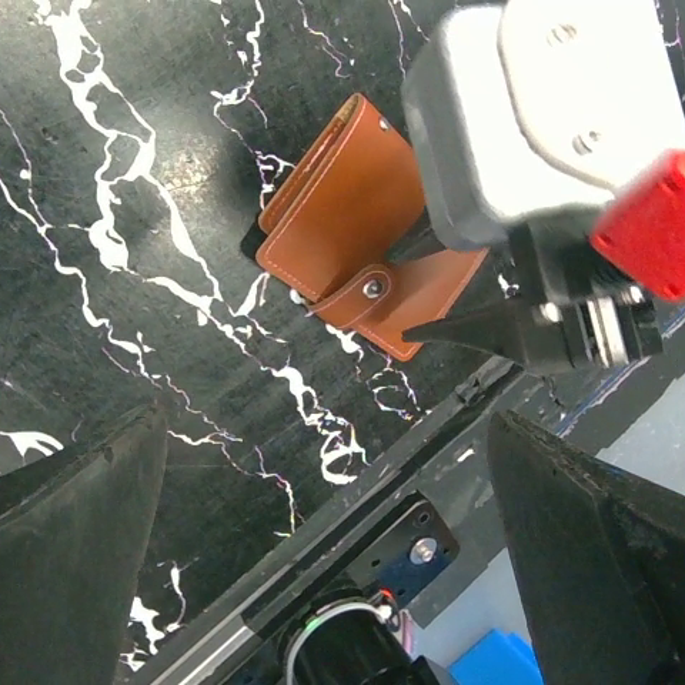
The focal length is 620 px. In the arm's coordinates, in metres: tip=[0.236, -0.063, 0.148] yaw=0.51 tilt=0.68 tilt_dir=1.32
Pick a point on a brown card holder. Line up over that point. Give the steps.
Brown card holder: at (346, 206)
Where the gripper would land: (171, 280)
Error right in the image ≈ 0.075 m
Error up in the image ≈ 0.027 m
Image right, in the arm's axes = (cos(yaw), sin(yaw)) = (cos(0.51), sin(0.51)) = (0.873, 0.488)
Image up, in the arm's axes = (-sin(yaw), cos(yaw)) = (-0.488, 0.873)
Move = error right × image right + error up × image up = 0.075 × (0.873, 0.488) + 0.027 × (-0.488, 0.873) = (0.052, 0.060) m
Target = tip + move = (0.236, -0.063) + (0.052, 0.060) = (0.288, -0.003) m
Length of the move = √(0.052² + 0.060²) = 0.079 m
Lined up before moving (within 0.02 m)? 0.079 ≥ 0.02, so no
